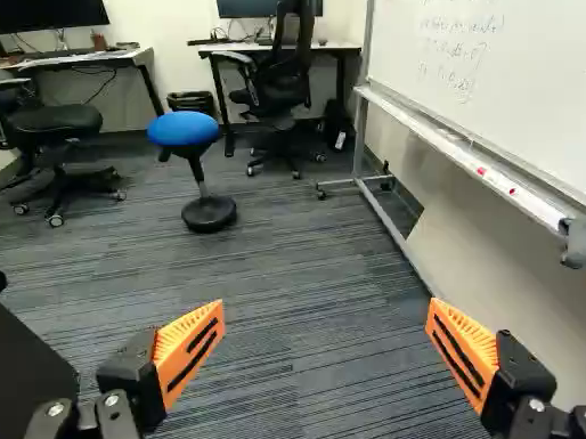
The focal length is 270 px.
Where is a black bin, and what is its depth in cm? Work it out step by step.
Pixel: (192, 102)
Opposite edges: (168, 104), (213, 104)
Size in pixels = 213 - 168 = 45 px
Physical size ≈ 38.2 cm
Depth = focal length × physical size / size in pixels = 270 × 38.2 / 45 = 229.2 cm
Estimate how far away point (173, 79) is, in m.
2.431
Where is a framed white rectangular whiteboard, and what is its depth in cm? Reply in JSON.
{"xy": [537, 74], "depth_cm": 58.3}
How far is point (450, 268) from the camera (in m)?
1.190
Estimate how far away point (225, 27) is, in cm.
224.1
